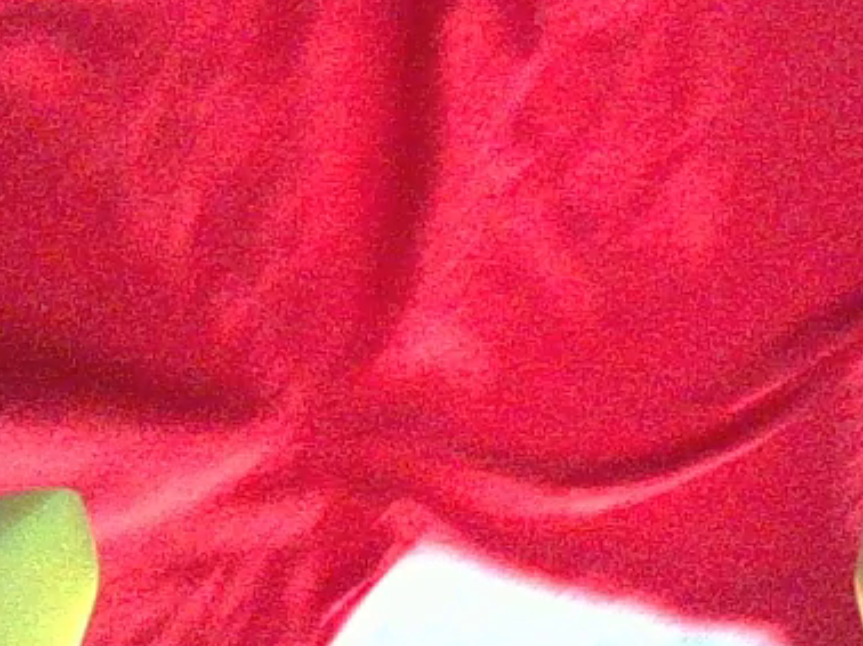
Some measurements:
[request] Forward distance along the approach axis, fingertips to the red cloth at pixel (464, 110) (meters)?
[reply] 0.241
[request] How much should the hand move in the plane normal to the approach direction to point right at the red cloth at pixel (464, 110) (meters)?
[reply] left 0.004 and down 0.043
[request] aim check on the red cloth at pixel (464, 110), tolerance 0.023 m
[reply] nope
